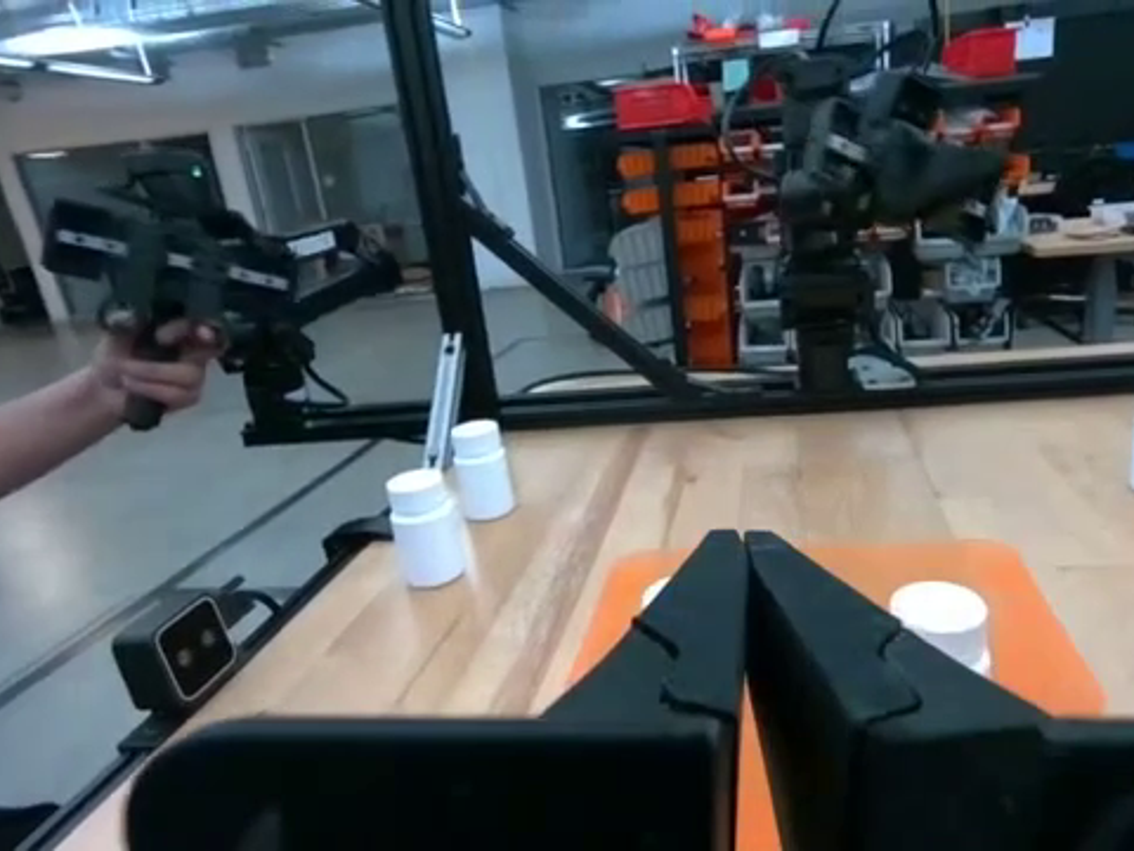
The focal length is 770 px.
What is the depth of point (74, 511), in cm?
293.9
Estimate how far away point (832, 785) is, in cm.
6.4
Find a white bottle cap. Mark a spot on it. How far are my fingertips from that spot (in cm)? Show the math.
Where the fingertips would meet: pixel (734, 558), depth ≈ 10.9 cm
White bottle cap: pixel (939, 611), depth ≈ 29.9 cm
Ahead = object depth − fingertip depth = 29.9 − 10.9 = 19.0 cm
Right of the fingertips ≈ 9.9 cm
Down from the fingertips ≈ 5.3 cm
Straight-line distance = √(ahead² + right² + down²) = √(19.0² + 9.9² + 5.3²) = 22.1 cm
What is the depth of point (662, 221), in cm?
252.6
